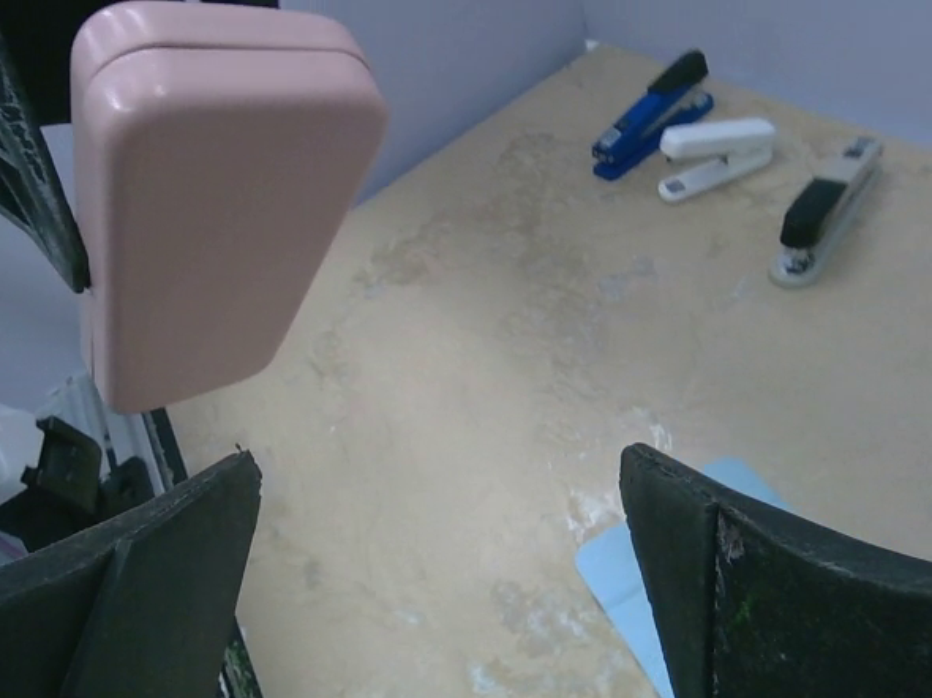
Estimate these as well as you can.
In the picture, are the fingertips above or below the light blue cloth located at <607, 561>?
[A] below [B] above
B
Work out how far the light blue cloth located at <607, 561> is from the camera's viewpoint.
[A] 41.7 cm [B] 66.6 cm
A
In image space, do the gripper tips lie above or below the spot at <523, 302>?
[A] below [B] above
A
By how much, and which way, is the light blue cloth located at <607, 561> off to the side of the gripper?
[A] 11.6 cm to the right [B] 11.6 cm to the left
A
